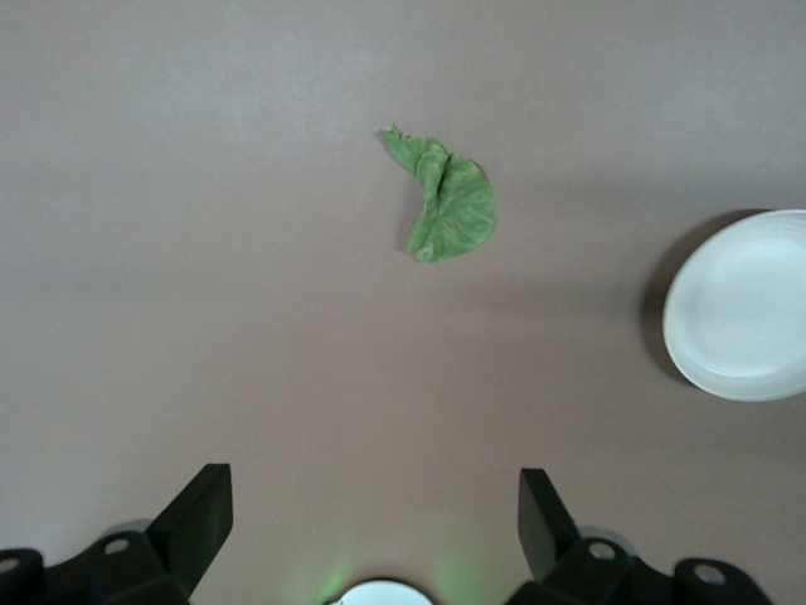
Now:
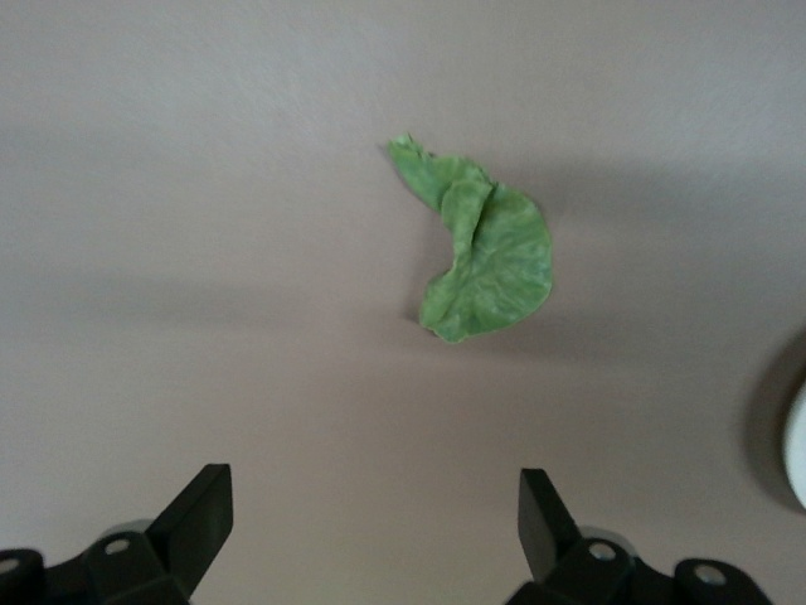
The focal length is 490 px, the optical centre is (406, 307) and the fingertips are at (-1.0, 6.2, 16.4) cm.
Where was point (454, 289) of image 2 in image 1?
[427, 225]
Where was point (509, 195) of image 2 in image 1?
[460, 161]
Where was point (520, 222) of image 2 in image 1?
[468, 178]
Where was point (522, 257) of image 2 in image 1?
[472, 203]
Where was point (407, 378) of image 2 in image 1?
[399, 292]
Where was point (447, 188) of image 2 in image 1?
[419, 158]
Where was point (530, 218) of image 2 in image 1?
[475, 175]
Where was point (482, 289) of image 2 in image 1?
[447, 225]
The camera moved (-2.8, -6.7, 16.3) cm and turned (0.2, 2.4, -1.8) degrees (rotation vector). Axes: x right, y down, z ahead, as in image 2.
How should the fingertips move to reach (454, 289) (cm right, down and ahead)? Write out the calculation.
In image 1: (427, 225)
Lens distortion: small
With the camera's turn undone = (427, 225) rotated by (-0.2, -2.4, 1.8) degrees = (409, 227)
Disparity in y = 227 - 289 = -62 px
Pixels from centre = 227 - 307 = -80 px
Depth = (focal length · move down - pixels from centre · move ahead) / disparity = (490 · (-6.7) - (-80) · 16.3) / (-62) = (-3283 - (-1304)) / (-62) = -1979 / (-62) = 31.9 cm
Right of the camera = (x - centre x) · depth / focal length = (454 - 406) · 31.9 / 490 = 3.1 cm
Down from the camera = (y - centre y) · depth / focal length = (289 - 307) · 31.9 / 490 = -1.2 cm
Offset = (right, down, depth) - fingertips = (3.1, -1.2, 31.9) - (-1.0, 6.2, 16.4) = (4.1, -7.4, 15.5) cm
Between the fingers? no
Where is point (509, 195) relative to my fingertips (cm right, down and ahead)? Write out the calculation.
In image 1: (460, 161)
Lens distortion: small
With the camera's turn undone = (460, 161) rotated by (-0.2, -2.4, 1.8) degrees = (444, 165)
Disparity in x = 444 - 509 = -65 px
Pixels from centre = 444 - 406 = 38 px
Depth = (focal length · move right - pixels from centre · move ahead) / disparity = (490 · (-2.8) - 38 · 16.3) / (-65) = (-1372 - 619.4) / (-65) = -1991.4 / (-65) = 30.6 cm
Right of the camera = (x - centre x) · depth / focal length = (509 - 406) · 30.6 / 490 = 6.4 cm
Down from the camera = (y - centre y) · depth / focal length = (195 - 307) · 30.6 / 490 = -7.0 cm
Offset = (right, down, depth) - fingertips = (6.4, -7.0, 30.6) - (-1.0, 6.2, 16.4) = (7.4, -13.2, 14.2) cm
Between the fingers? no
